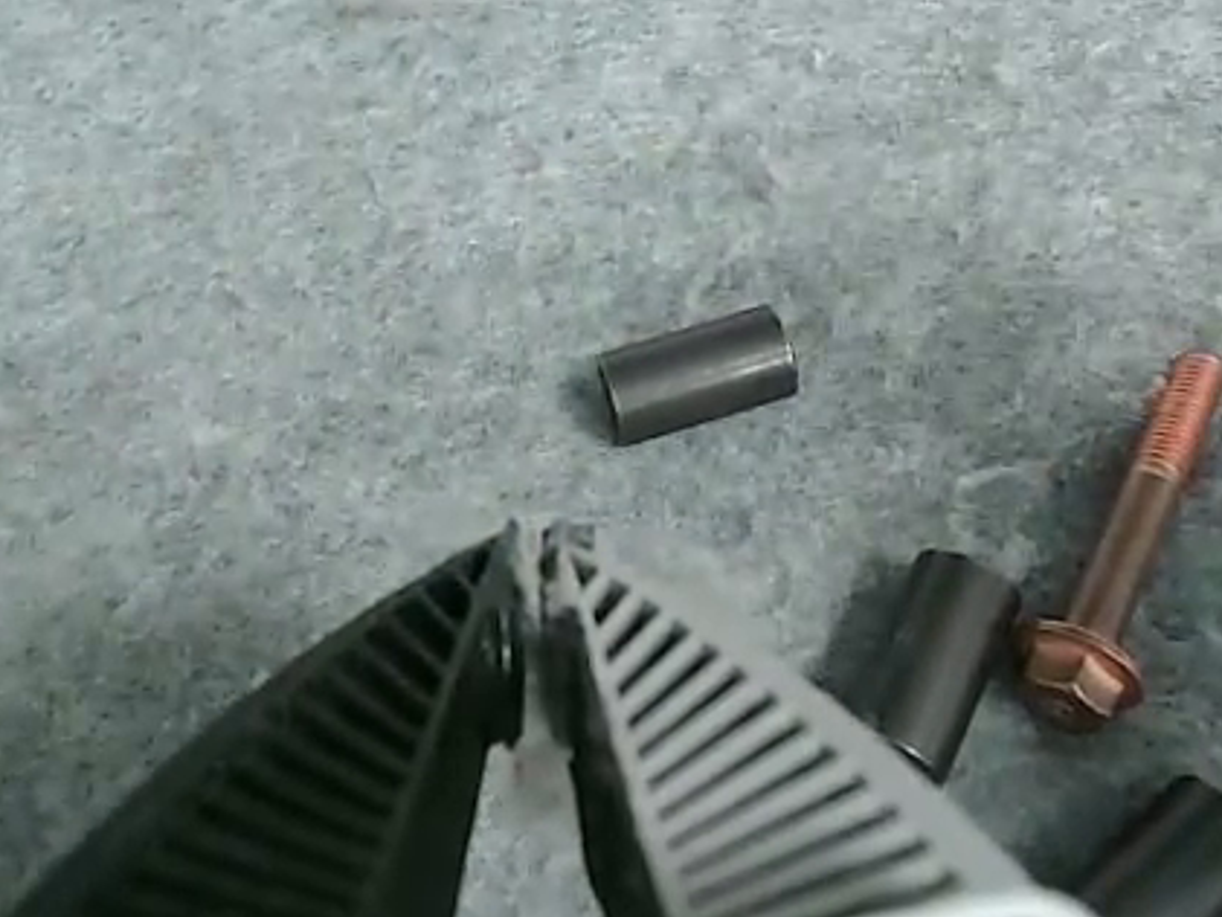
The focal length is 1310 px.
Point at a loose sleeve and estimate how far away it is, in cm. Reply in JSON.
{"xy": [695, 375], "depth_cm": 22.7}
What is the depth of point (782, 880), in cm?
8.5
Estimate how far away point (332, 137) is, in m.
0.285
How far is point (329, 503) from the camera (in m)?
0.235
